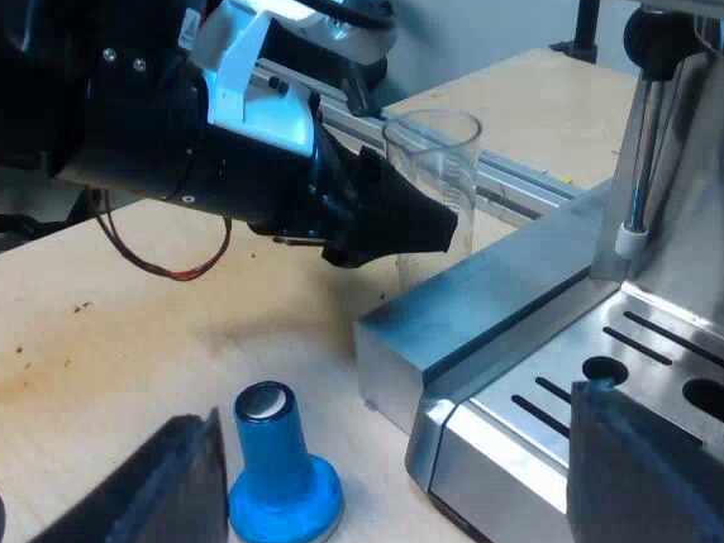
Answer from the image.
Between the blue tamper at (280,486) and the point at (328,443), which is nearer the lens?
The blue tamper at (280,486).
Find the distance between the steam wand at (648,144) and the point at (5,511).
Approximately 33.0 centimetres.
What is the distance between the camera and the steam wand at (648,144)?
Approximately 32.6 centimetres.
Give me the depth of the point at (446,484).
Approximately 32.4 centimetres.
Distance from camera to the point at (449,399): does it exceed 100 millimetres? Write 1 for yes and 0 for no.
1
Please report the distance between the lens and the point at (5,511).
Approximately 36.1 centimetres.
